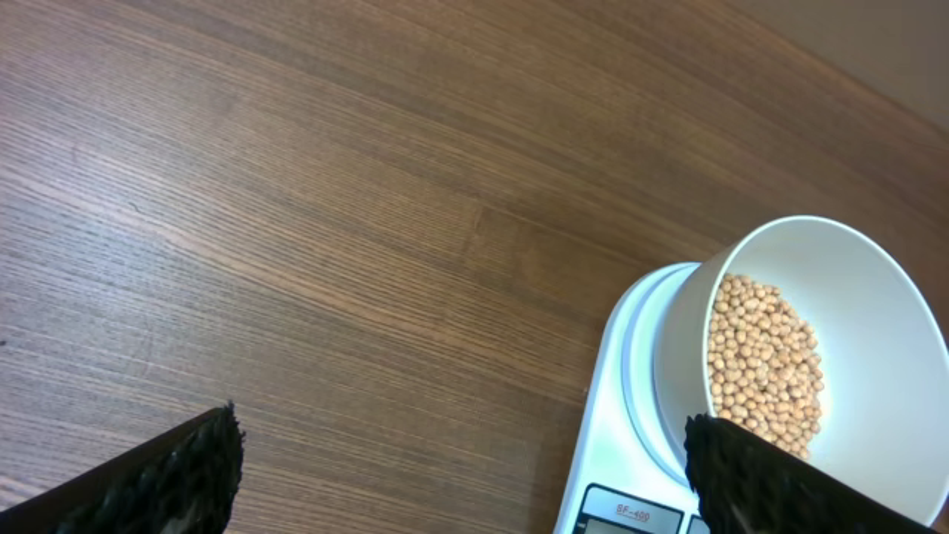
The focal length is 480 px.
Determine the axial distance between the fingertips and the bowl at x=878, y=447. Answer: The approach-axis offset between the TCP and the bowl at x=878, y=447 is 13.1 cm.
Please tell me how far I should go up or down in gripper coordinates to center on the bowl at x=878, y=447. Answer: The up/down offset of the bowl at x=878, y=447 from the tool axis, in the gripper's frame, is 14.1 cm down.
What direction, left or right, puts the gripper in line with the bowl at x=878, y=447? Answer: In the photo, the bowl at x=878, y=447 is found to the right of the gripper.
